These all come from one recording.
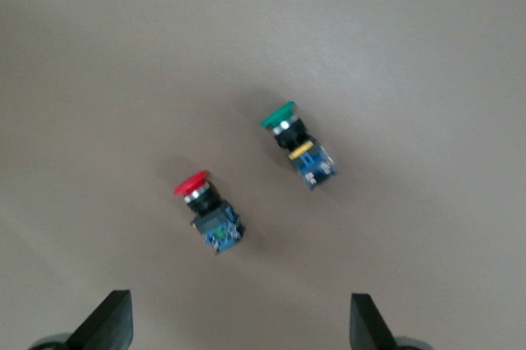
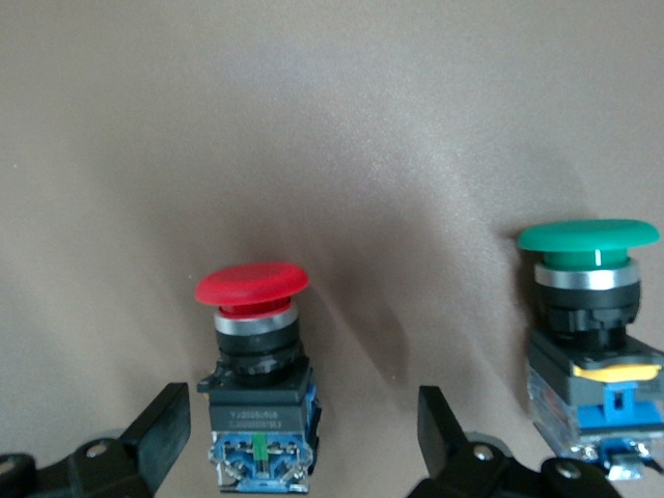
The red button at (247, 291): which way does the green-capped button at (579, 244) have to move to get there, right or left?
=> left
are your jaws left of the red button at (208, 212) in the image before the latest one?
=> no
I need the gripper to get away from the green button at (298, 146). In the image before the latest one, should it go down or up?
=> down
